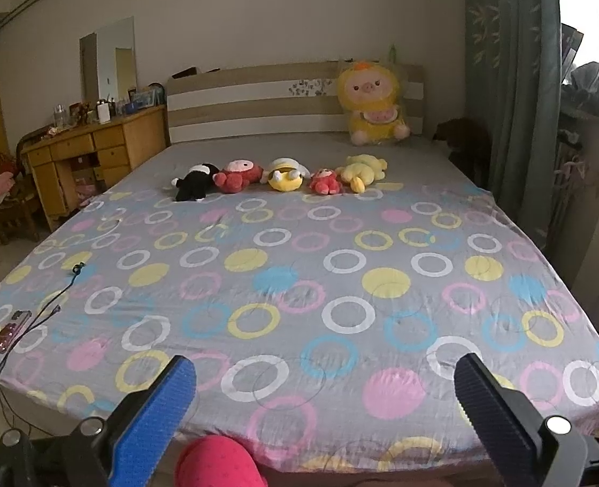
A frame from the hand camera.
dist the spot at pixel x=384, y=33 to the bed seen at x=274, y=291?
About 188.3 centimetres.

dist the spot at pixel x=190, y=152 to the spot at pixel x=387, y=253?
About 150.2 centimetres.

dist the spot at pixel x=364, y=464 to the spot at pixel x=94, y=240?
About 106.3 centimetres.

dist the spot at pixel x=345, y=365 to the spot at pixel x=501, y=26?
About 159.5 centimetres.

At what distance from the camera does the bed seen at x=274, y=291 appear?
About 69.8 centimetres.

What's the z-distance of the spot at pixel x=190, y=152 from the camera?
About 187.0 centimetres.

